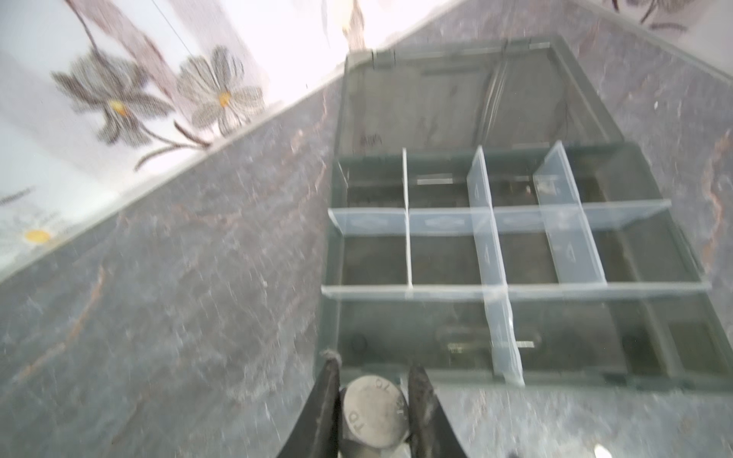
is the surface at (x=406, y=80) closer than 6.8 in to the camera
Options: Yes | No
No
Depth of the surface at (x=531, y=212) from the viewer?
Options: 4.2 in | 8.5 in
8.5 in
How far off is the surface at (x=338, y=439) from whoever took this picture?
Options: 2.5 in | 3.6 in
2.5 in
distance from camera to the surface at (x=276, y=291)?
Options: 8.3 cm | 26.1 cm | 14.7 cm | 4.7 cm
26.1 cm
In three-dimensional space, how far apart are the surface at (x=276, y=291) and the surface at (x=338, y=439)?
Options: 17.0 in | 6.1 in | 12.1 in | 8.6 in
8.6 in
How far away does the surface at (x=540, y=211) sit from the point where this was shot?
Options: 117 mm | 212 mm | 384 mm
212 mm
